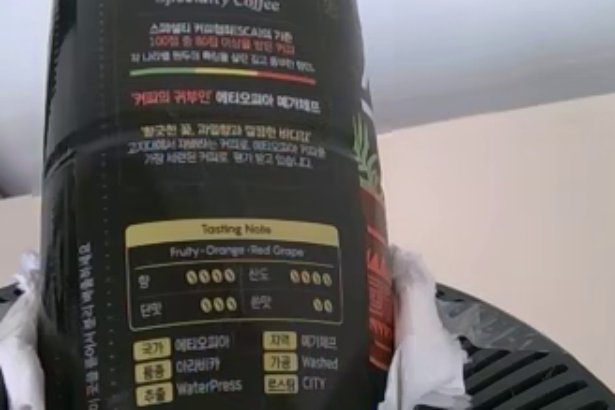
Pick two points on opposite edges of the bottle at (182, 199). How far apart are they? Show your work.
True size ≈ 5.0 cm
Edges: (42, 199), (381, 199)
Apparent size = 381 - 42 = 339 px
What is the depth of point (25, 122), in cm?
50.9
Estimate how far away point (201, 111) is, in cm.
10.2
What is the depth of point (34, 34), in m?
0.45
